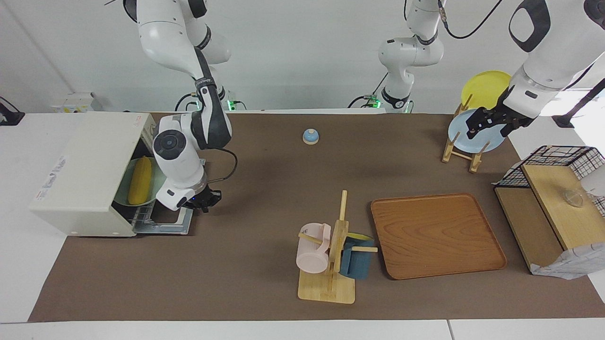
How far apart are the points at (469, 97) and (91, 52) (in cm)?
193.5
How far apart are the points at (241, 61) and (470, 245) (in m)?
1.497
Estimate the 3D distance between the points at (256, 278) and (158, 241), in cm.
33.3
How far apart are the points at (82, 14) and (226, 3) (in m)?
0.735
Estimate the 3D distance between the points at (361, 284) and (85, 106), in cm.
198.4
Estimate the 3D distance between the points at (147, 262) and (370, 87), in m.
1.629
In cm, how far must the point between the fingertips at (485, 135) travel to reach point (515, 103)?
21.0
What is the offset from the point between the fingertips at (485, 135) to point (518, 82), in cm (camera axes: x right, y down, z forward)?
-5.3, -8.1, -18.7
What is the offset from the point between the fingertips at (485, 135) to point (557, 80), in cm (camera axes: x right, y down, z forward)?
-0.8, -7.5, -22.3
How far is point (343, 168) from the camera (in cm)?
108.1
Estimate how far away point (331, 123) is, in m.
1.213
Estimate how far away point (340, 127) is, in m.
1.207
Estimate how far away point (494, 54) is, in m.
1.760
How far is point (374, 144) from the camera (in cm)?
115.3
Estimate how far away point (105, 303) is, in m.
0.800
